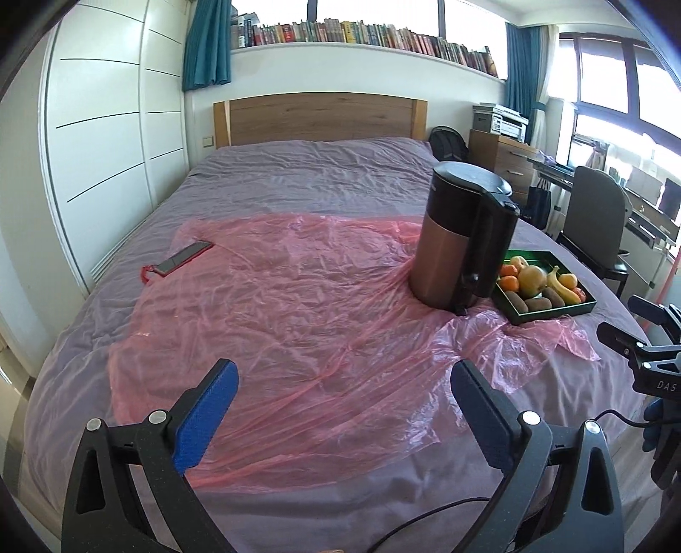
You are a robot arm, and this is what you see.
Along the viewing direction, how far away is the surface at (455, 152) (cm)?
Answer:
approx. 163.4 cm
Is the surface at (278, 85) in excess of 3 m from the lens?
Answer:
no
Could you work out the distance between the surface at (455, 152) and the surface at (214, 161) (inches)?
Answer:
approx. 65.2 in
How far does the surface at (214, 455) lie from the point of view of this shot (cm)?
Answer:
approx. 21.4 cm
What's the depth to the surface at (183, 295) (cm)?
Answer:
approx. 42.1 cm
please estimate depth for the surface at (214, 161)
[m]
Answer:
approx. 1.272 m
